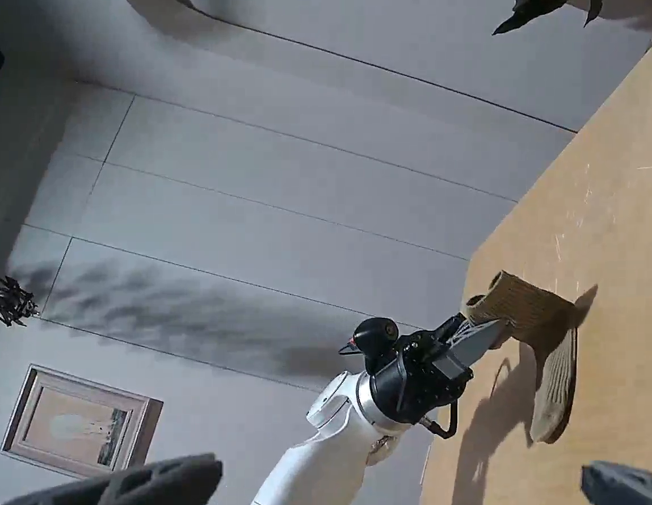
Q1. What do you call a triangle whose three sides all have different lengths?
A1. A triangle with three different side lengths is called a scalene triangle.

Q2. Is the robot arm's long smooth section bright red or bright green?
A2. White

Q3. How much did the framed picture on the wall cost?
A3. The photo doesn't show what the framed picture cost.

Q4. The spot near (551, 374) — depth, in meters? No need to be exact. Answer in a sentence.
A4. Seen from the camera, the spot near (551, 374) lies at a depth of 0.5 metres.

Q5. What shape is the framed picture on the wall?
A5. Rectangular

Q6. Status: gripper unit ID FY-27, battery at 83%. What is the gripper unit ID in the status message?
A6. The gripper unit ID is FY-27.

